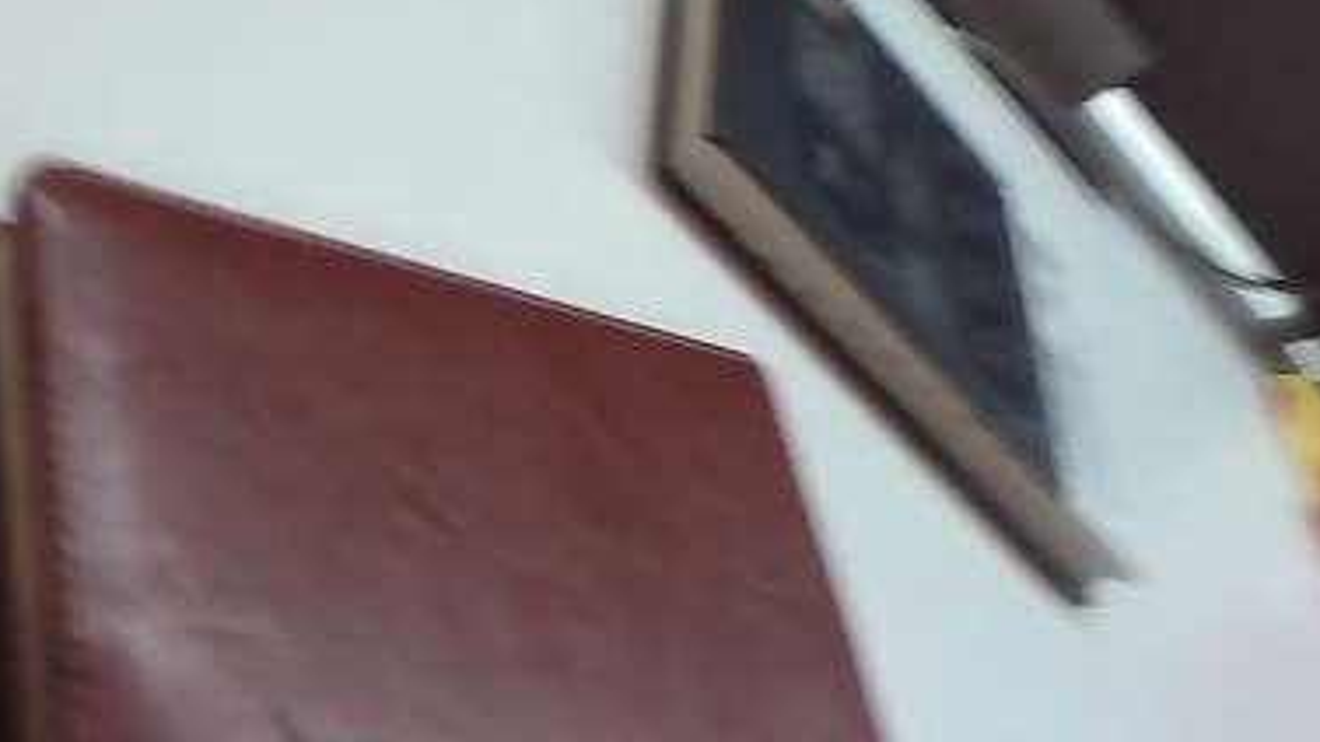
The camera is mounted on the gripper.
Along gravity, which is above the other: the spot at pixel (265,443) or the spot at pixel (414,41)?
The spot at pixel (265,443) is higher.
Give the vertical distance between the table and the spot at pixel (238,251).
It's 2.3 cm up.
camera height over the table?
The camera is at 19.1 cm.
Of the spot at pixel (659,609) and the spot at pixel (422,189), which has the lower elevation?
The spot at pixel (422,189) is lower.
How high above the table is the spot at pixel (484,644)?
It's 2.3 cm up.
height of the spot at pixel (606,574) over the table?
It's 2.3 cm up.
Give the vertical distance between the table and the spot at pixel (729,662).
It's 2.3 cm up.
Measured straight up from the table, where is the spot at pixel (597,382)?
Its height is 2.3 cm.
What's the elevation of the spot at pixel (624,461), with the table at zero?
Its height is 2.4 cm.
